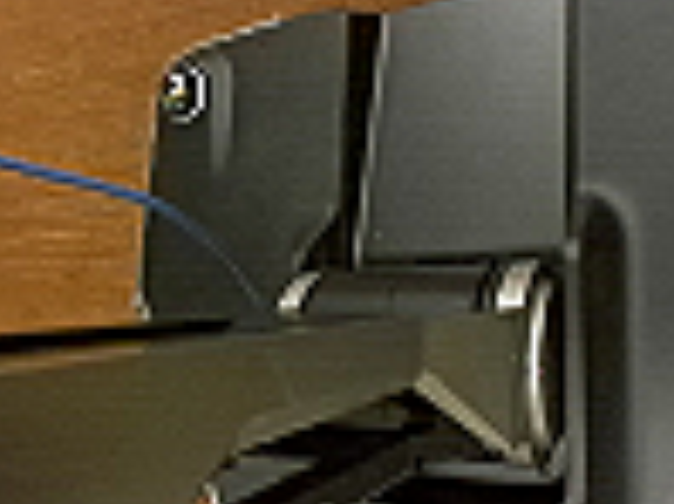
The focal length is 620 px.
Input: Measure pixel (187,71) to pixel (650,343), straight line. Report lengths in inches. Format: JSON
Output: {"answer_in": 18.2}
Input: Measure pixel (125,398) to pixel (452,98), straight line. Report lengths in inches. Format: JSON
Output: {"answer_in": 16.3}
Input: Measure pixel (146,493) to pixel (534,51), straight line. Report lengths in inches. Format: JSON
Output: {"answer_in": 17.0}
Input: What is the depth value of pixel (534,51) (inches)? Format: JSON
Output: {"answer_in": 18.5}
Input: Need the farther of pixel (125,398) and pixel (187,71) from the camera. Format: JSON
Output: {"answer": "pixel (187,71)"}
